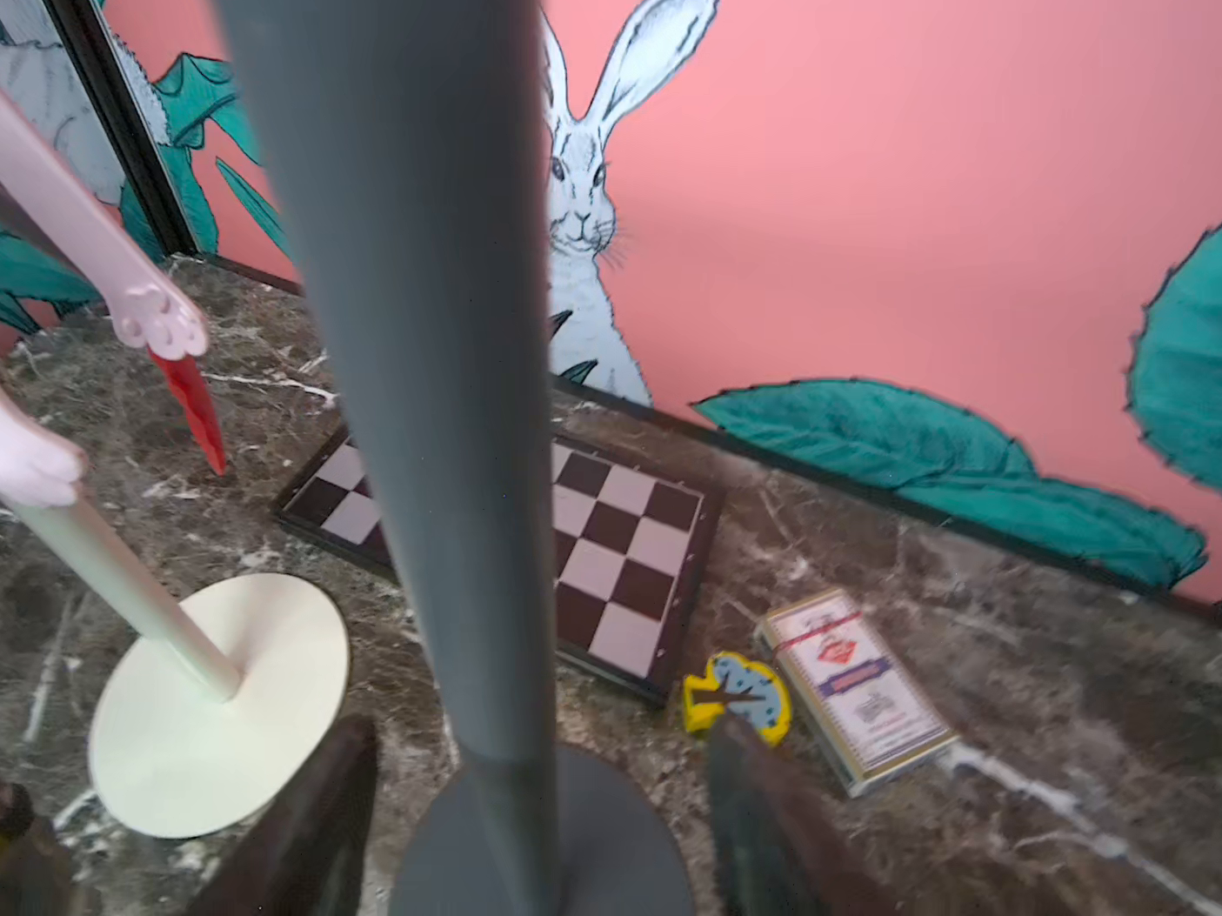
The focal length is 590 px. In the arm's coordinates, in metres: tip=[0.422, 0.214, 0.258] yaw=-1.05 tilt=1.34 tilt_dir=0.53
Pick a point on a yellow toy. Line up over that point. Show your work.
Yellow toy: pixel (743, 689)
Where the gripper would land: (538, 742)
Error right in the picture: about 0.111 m
Error up in the picture: about 0.116 m
Picture right, in the arm's axes = (cos(yaw), sin(yaw)) = (cos(-1.05), sin(-1.05)) = (0.498, -0.867)
Picture up, in the arm's axes = (-sin(yaw), cos(yaw)) = (0.867, 0.498)
Move = error right * picture right + error up * picture up = 0.111 * (0.498, -0.867) + 0.116 * (0.867, 0.498) = (0.156, -0.038) m
Goal = tip + move = (0.422, 0.214) + (0.156, -0.038) = (0.578, 0.176) m
Distance to move = sqrt(0.156^2 + (-0.038)^2) = 0.161 m
Lined up before moving (within 0.02 m)? 0.161 >= 0.02, so no
